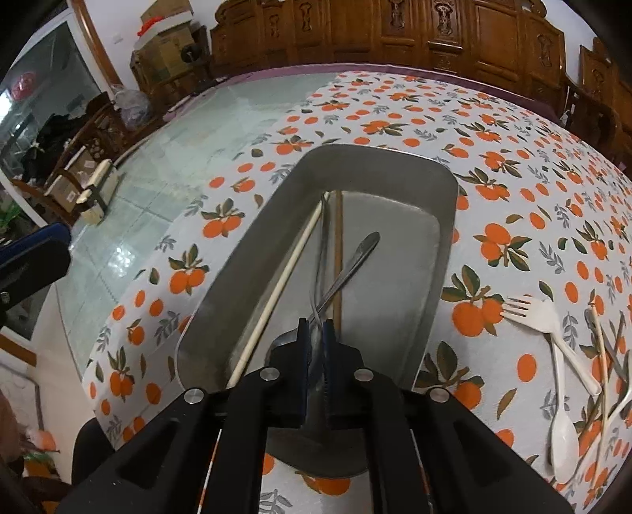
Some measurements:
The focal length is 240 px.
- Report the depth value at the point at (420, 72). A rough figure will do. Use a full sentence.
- From the viewpoint of this photo, the point at (420, 72) is 69 cm away.
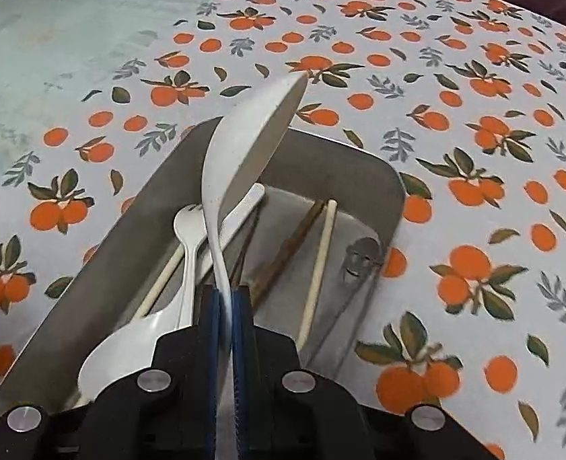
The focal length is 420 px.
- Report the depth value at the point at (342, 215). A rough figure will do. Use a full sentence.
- From the viewpoint of this photo, the point at (342, 215) is 25 cm away.
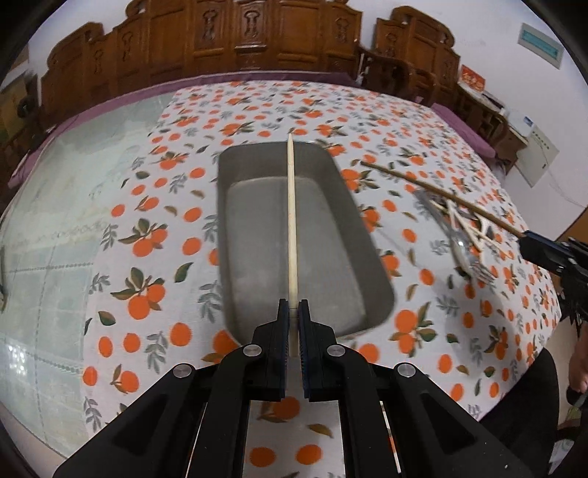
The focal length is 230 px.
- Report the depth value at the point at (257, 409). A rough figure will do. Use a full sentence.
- From the viewpoint of this photo, the point at (257, 409) is 15 cm away.
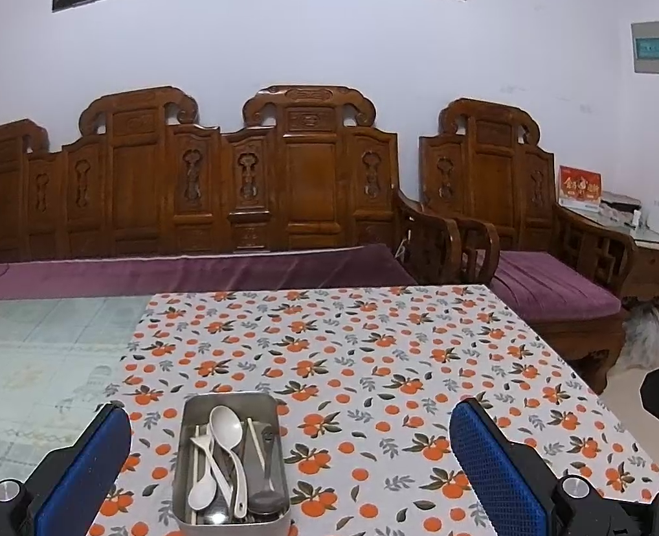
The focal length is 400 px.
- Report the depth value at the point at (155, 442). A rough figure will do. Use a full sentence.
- From the viewpoint of this photo, the point at (155, 442) is 47 cm away.
